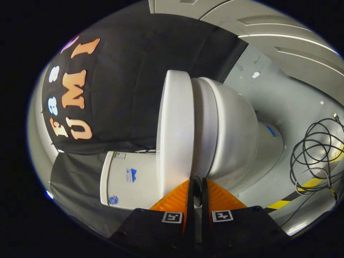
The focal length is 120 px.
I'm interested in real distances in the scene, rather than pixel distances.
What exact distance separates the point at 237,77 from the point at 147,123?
3.019 ft

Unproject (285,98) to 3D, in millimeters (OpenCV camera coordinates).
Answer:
(383, -133, 249)

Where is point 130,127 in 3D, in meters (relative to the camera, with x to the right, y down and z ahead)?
(-0.435, -0.022, 1.164)

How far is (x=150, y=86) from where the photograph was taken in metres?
0.844

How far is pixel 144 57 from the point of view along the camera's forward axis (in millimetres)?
655

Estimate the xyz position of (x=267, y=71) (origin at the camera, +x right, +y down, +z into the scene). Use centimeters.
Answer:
(40.2, -31.4, 32.8)

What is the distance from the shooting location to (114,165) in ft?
1.609

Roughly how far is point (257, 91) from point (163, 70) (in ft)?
2.099

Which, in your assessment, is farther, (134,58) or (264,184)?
(134,58)

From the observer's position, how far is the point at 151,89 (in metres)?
0.868

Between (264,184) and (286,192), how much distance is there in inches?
4.01

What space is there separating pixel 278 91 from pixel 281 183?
0.390 metres

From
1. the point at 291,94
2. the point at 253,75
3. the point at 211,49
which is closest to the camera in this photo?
the point at 291,94

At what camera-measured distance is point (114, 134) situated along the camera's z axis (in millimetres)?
1194

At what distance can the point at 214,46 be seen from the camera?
24.11 inches

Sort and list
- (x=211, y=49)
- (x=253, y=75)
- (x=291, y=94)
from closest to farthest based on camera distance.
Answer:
1. (x=291, y=94)
2. (x=253, y=75)
3. (x=211, y=49)

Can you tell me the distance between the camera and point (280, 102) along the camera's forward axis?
0.890 ft

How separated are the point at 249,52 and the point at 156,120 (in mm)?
1020

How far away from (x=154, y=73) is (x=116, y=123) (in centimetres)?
65.4

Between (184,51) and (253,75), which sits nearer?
(253,75)

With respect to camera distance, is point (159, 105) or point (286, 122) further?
point (159, 105)

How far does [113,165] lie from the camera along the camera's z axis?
488 mm

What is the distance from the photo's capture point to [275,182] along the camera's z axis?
22.9 cm
